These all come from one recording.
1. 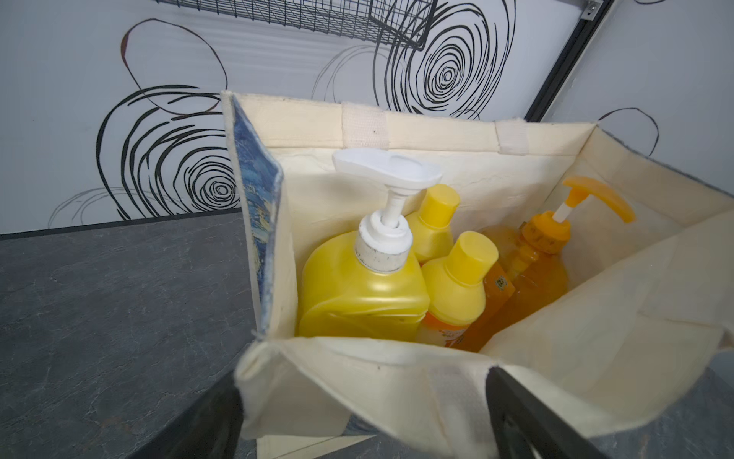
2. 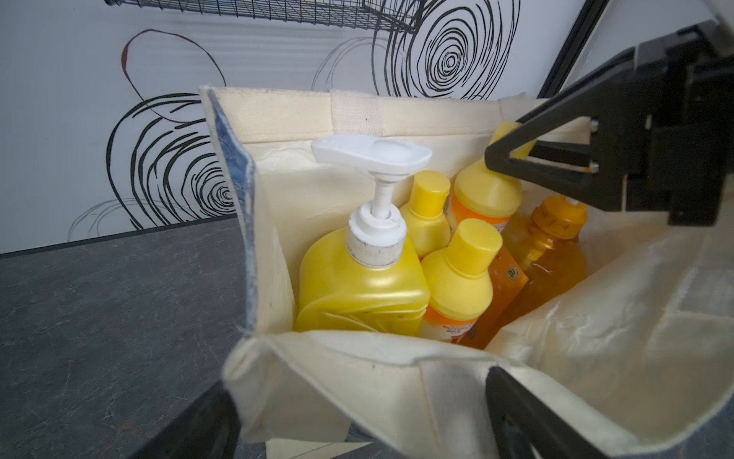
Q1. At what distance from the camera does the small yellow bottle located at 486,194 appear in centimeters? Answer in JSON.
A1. {"result_cm": 19.1}

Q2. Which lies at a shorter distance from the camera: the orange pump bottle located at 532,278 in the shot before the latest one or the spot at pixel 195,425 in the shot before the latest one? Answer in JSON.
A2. {"result": "spot at pixel 195,425 in the shot before the latest one"}

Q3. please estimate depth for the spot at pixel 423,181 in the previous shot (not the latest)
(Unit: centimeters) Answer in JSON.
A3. {"result_cm": 12.6}

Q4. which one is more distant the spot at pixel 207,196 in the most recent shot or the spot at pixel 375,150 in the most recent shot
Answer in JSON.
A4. {"result": "spot at pixel 207,196 in the most recent shot"}

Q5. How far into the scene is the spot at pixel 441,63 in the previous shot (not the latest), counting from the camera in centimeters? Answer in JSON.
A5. {"result_cm": 51.1}

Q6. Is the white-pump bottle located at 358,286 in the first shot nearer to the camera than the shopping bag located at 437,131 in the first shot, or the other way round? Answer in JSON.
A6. {"result": "white-pump bottle"}

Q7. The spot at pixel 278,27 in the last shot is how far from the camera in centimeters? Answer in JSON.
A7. {"result_cm": 38.0}

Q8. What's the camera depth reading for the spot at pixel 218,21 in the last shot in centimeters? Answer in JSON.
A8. {"result_cm": 35.2}

